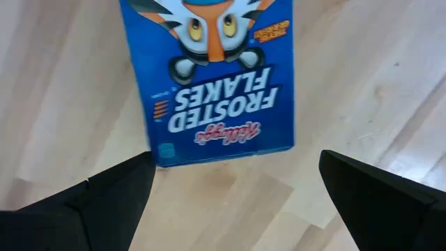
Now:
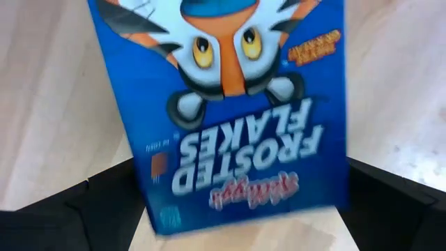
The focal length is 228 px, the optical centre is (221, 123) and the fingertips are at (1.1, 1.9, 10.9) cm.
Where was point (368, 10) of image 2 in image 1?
[322, 8]
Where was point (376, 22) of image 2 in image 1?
[327, 18]
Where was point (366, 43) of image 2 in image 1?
[319, 33]
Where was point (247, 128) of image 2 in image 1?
[224, 86]
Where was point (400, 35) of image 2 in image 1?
[345, 30]
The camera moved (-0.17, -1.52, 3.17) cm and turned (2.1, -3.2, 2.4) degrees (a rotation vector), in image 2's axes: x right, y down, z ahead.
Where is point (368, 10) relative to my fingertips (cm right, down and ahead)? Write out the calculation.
Same point in image 1: (322, 8)
Lens distortion: small
Corrected for the turn = (322, 8) rotated by (-2.1, 3.2, -2.4) degrees = (331, 11)
Shift in x = 331 - 368 = -37 px
Pixels from centre = 331 - 221 = 110 px
Depth = (focal length * move right - pixels from centre * move ahead) / shift = (228 * (-0.17) - 110 * 3.17) / (-37) = (-38.76 - 348.7) / (-37) = -387.46 / (-37) = 10.5 cm
Right of the camera: about 6.9 cm
Down from the camera: about -5.3 cm
Offset = (right, down, depth) - fingertips = (6.9, -5.3, 10.5) - (1.1, 1.9, 10.9) = (5.8, -7.2, -0.4) cm
Is that point where the fingertips would close? no
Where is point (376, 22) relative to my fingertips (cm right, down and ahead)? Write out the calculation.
Same point in image 1: (327, 18)
Lens distortion: small
Corrected for the turn = (327, 18) rotated by (-2.1, 3.2, -2.4) degrees = (337, 21)
Shift in x = 337 - 376 = -39 px
Pixels from centre = 337 - 221 = 116 px
Depth = (focal length * move right - pixels from centre * move ahead) / shift = (228 * (-0.17) - 116 * 3.17) / (-39) = (-38.76 - 367.72) / (-39) = -406.48 / (-39) = 10.4 cm
Right of the camera: about 7.2 cm
Down from the camera: about -4.7 cm
Offset = (right, down, depth) - fingertips = (7.2, -4.7, 10.4) - (1.1, 1.9, 10.9) = (6.1, -6.6, -0.5) cm
Is that point where the fingertips would close? no
